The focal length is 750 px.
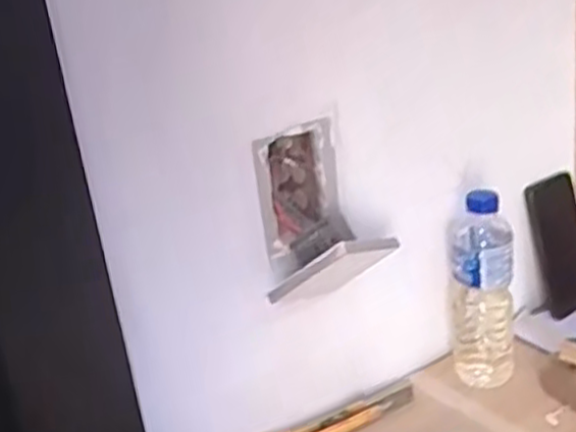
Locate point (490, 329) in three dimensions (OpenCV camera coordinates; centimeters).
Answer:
(22.1, 12.4, 80.9)

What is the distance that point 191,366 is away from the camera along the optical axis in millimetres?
701

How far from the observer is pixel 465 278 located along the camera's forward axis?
2.643ft

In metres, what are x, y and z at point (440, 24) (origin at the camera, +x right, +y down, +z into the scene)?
(0.158, -0.198, 0.773)

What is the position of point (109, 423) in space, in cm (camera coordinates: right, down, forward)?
(-16.1, 18.8, 69.0)

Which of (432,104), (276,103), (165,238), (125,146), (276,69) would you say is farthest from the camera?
(432,104)

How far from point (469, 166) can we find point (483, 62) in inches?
5.35

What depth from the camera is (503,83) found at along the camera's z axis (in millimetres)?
898

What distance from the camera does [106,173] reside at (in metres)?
0.377

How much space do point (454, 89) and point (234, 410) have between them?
434 millimetres

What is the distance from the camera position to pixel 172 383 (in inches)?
27.83

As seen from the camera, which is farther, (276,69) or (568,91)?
(568,91)

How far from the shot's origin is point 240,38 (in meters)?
0.488

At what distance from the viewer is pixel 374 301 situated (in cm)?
84.3

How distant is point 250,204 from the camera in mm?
712

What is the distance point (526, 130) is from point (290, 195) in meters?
0.329

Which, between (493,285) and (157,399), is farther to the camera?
(493,285)

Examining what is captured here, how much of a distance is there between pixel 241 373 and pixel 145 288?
0.218 metres

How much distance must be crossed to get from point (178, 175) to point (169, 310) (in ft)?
0.683

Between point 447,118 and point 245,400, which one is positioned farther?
point 447,118

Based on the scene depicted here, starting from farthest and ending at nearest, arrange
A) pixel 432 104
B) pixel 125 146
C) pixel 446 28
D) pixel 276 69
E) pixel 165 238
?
pixel 432 104 → pixel 446 28 → pixel 276 69 → pixel 165 238 → pixel 125 146

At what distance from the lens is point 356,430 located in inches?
31.24

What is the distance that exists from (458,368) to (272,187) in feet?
0.970
